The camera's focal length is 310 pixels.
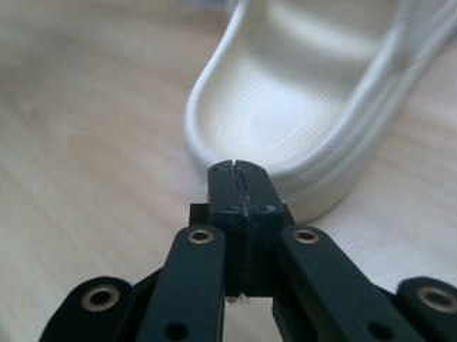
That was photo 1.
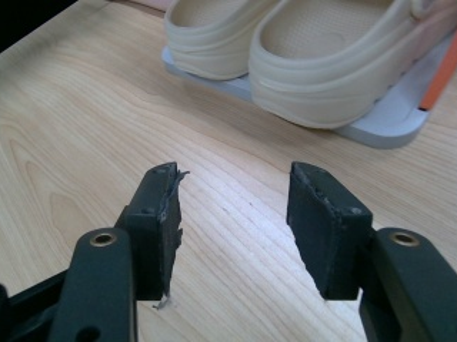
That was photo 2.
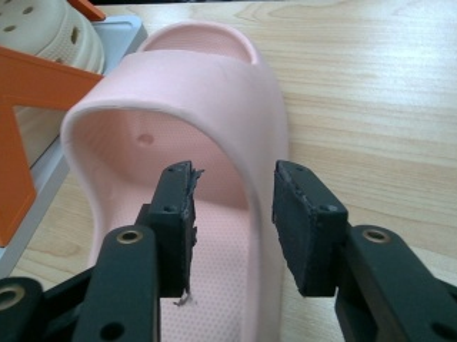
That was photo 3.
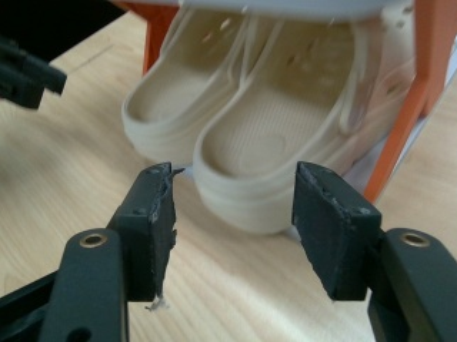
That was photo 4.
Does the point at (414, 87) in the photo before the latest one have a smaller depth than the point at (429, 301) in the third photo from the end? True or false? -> False.
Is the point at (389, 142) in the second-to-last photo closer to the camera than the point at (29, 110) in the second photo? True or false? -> True.
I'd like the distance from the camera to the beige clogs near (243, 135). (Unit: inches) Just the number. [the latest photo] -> 9
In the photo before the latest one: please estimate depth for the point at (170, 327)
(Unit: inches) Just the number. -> 6
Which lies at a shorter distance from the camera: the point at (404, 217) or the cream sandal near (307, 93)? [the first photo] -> point at (404, 217)
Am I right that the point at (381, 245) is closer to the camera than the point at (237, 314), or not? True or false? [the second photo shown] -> True.
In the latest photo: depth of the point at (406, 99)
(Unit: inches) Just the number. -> 7
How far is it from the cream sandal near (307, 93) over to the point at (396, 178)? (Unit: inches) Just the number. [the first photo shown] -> 3
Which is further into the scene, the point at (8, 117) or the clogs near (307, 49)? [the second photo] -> point at (8, 117)
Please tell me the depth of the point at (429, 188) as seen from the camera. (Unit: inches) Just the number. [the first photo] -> 6
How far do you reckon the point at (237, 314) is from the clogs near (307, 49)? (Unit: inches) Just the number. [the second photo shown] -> 7
